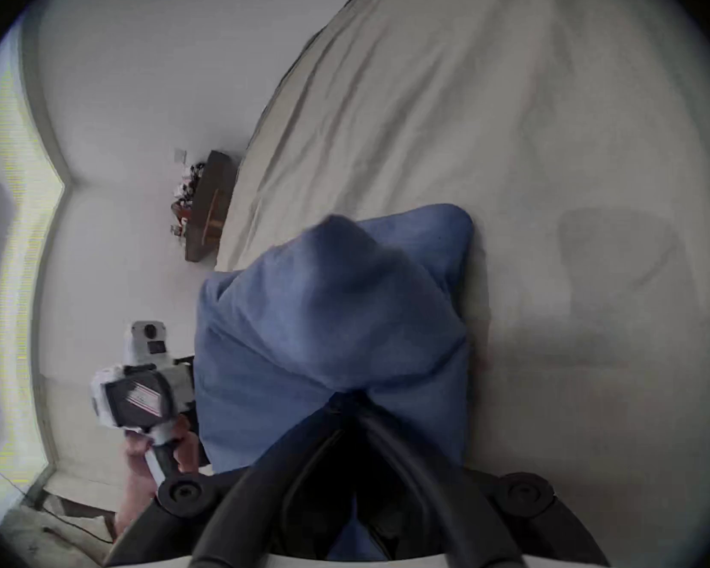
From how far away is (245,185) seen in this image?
0.699 meters

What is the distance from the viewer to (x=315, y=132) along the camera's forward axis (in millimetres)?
257

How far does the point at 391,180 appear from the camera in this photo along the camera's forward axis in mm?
130

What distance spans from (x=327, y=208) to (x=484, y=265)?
0.135 m

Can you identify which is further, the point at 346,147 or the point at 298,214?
the point at 298,214

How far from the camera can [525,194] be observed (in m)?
0.068

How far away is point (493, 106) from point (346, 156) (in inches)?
4.84

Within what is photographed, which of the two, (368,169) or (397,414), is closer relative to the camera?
(397,414)

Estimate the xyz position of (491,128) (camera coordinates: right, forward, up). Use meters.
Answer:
(0.059, 0.081, 0.068)

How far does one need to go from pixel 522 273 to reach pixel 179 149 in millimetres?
2132

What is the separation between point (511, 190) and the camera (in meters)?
0.073

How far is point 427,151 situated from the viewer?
110 millimetres

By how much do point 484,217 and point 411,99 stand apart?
106mm

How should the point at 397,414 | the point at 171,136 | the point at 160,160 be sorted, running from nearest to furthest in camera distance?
the point at 397,414 → the point at 171,136 → the point at 160,160

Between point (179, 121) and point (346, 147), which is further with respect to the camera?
point (179, 121)

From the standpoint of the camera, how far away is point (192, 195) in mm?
1442

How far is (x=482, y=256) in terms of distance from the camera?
8.2cm

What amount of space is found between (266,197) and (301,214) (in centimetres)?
18.6

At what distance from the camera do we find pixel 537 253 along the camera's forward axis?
6.4 centimetres

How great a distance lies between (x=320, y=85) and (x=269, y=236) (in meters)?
0.268

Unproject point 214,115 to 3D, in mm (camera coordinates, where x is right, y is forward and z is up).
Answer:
(-873, 1123, 1064)

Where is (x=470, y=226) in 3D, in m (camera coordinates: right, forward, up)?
(0.045, 0.087, 0.023)

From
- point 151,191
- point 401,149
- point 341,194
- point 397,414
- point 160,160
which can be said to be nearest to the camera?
point 397,414
